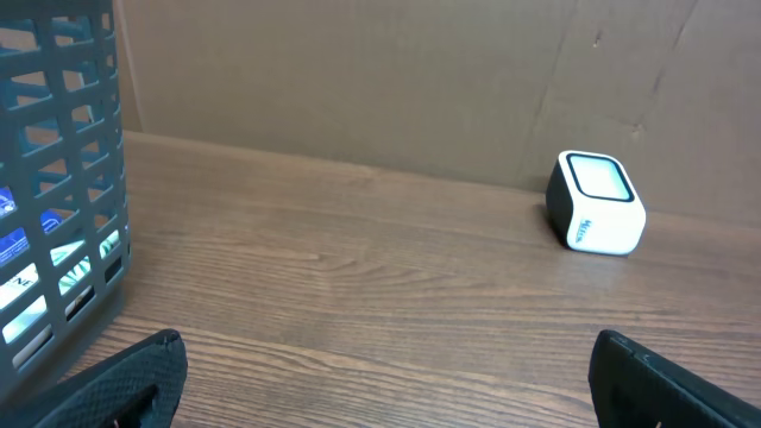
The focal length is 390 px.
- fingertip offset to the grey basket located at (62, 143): left 169 millimetres; up 17 millimetres; forward 127 millimetres
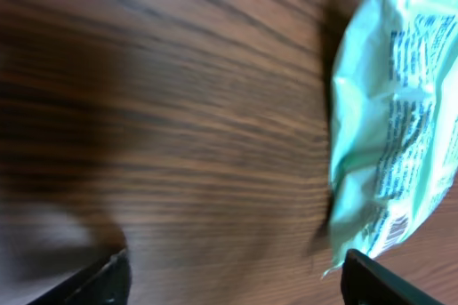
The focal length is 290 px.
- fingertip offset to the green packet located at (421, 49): right 64 millimetres; up 65 millimetres; forward 33 millimetres
